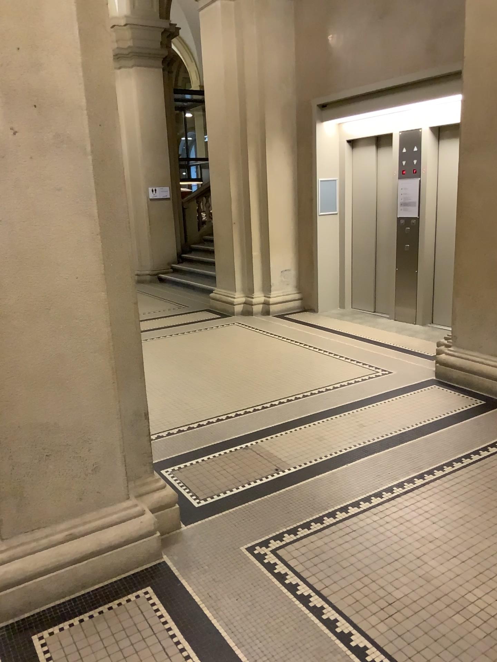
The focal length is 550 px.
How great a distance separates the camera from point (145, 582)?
2.34 metres

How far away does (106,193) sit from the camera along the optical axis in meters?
2.31

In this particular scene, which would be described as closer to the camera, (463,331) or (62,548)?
(62,548)

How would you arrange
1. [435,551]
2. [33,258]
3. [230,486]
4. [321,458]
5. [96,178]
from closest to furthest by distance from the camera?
[33,258]
[96,178]
[435,551]
[230,486]
[321,458]

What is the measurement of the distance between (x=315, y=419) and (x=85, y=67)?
2.71 meters

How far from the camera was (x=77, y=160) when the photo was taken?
216cm

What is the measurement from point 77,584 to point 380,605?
48.7 inches

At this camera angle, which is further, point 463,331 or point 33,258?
point 463,331

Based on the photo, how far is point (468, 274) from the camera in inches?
170

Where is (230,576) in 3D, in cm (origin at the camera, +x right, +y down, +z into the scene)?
(-7, 108, 234)

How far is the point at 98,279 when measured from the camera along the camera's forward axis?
7.44ft

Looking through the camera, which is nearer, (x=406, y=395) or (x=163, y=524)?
(x=163, y=524)

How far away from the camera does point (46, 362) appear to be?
7.14 ft

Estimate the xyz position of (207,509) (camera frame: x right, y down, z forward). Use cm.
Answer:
(-21, 96, 284)

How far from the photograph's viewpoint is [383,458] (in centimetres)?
332

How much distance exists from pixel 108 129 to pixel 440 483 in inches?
96.2

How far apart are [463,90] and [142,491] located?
375 cm

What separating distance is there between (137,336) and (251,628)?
50.6 inches

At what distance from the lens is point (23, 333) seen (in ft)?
6.91

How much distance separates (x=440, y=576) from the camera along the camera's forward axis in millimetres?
2279

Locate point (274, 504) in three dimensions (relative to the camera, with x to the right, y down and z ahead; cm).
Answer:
(14, 95, 288)

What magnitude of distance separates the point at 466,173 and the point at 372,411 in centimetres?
198

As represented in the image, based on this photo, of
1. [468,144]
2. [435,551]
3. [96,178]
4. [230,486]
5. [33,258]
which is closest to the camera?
[33,258]
